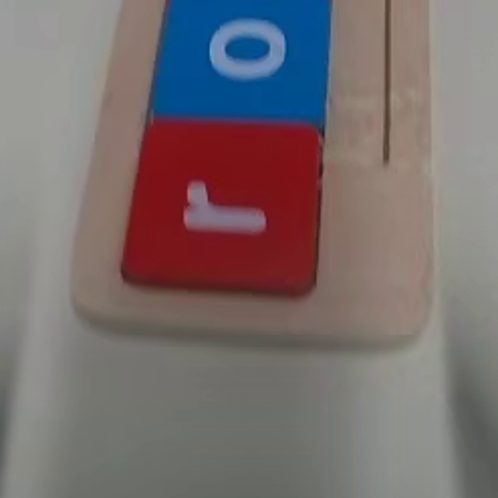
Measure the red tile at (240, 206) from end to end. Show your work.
Actual size ~ 3.1 cm
Endpoints: (134, 202), (317, 210)
Apparent size = sqrt((317 - 134)**2 + (210 - 202)**2) = 183 px
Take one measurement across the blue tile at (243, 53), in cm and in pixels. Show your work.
Actual size ~ 3.1 cm
Endpoints: (159, 49), (328, 59)
Apparent size = sqrt((328 - 159)**2 + (59 - 49)**2) = 169 px
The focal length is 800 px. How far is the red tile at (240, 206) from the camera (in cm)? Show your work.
Depth = focal length * actual size / apparent size = 800 * 3.1 / 183 = 13.6 cm
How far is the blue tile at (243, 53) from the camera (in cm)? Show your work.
Depth = focal length * actual size / apparent size = 800 * 3.1 / 169 = 14.7 cm
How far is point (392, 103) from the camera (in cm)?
14.4
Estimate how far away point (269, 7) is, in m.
0.152
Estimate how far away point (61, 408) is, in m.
0.132
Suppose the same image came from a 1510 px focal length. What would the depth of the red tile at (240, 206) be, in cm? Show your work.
Depth = focal length * actual size / apparent size = 1510 * 3.1 / 183 = 25.6 cm
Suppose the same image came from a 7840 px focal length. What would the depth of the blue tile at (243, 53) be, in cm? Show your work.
Depth = focal length * actual size / apparent size = 7840 * 3.1 / 169 = 143.8 cm
